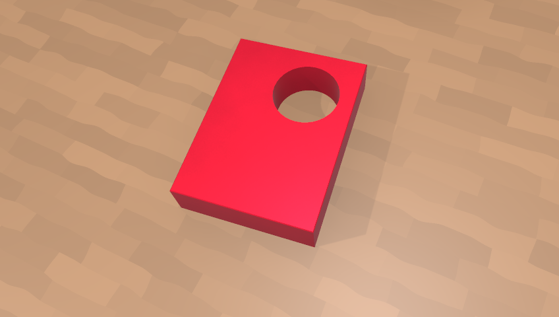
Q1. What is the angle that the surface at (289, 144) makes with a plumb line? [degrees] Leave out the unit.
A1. 90

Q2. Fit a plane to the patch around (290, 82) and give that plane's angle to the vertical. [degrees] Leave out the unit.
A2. 0

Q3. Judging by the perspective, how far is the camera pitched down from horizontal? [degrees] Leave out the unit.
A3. 62

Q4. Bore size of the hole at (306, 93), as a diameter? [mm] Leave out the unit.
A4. 41

